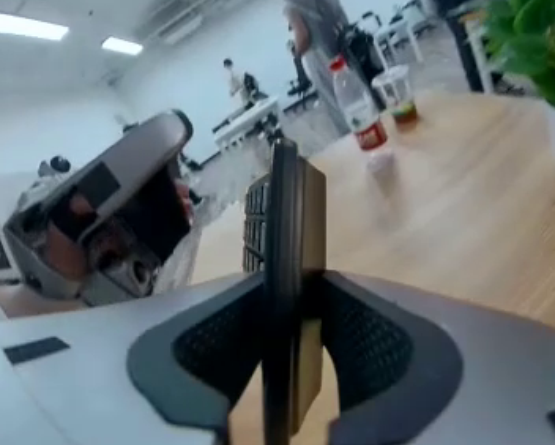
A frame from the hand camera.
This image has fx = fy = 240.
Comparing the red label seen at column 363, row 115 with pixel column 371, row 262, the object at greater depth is the red label seen at column 363, row 115.
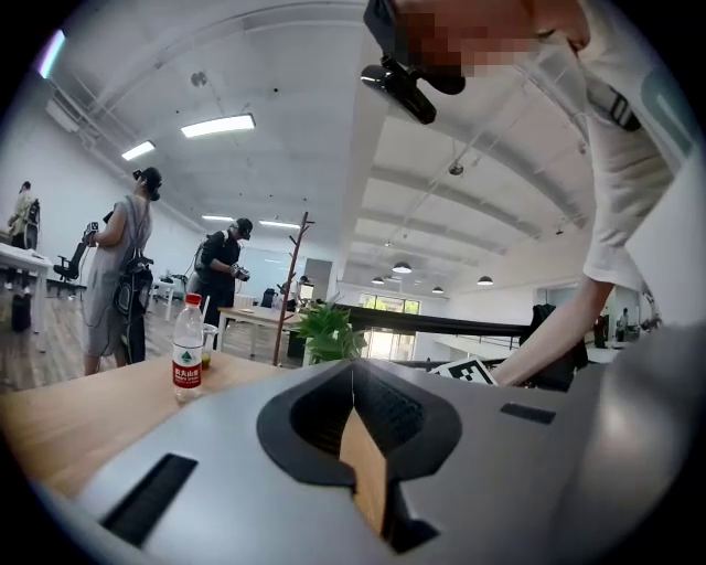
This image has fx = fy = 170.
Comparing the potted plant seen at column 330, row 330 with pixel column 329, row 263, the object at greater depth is pixel column 329, row 263.
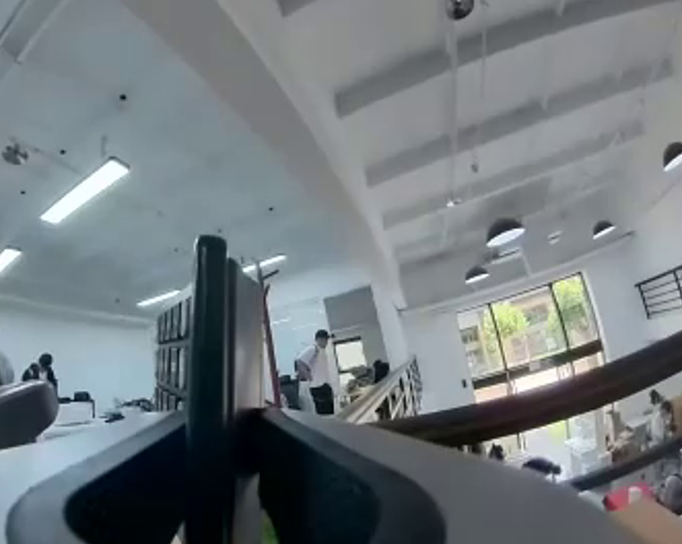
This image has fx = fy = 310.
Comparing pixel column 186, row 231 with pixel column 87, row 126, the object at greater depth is pixel column 186, row 231.
